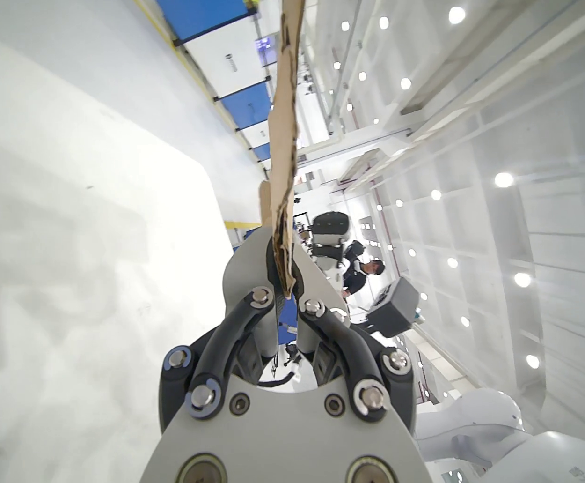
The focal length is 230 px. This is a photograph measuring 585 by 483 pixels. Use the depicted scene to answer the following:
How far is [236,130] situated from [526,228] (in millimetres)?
5939

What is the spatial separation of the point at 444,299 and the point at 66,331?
7.211 metres

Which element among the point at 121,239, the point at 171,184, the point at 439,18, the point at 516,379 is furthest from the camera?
the point at 516,379

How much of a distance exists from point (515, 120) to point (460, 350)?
5.384m

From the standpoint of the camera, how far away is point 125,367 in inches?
9.06

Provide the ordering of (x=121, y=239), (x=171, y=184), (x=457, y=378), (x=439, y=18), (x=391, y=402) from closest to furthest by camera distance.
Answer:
(x=391, y=402), (x=121, y=239), (x=171, y=184), (x=439, y=18), (x=457, y=378)

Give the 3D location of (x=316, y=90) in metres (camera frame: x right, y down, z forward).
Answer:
(0.699, -4.452, 6.630)

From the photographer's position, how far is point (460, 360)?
5.738 meters

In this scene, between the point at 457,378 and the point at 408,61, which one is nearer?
the point at 408,61

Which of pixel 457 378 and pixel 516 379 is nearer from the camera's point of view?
pixel 516 379

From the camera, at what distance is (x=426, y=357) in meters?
6.007

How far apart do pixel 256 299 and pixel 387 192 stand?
7.773 m

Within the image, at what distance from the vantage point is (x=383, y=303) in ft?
0.694

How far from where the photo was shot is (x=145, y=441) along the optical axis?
219 millimetres

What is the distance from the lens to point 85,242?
0.232 meters

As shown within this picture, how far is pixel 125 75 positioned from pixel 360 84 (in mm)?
6343

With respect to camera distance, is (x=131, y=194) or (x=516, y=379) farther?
(x=516, y=379)

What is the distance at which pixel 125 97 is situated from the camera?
4.940 ft

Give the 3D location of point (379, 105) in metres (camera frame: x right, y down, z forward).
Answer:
(2.234, -3.487, 5.753)

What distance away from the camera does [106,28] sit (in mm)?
1465

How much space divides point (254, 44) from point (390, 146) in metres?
3.930

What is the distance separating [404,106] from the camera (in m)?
5.039

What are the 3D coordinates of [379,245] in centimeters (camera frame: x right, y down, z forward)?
(284.7, 12.4, 735.1)
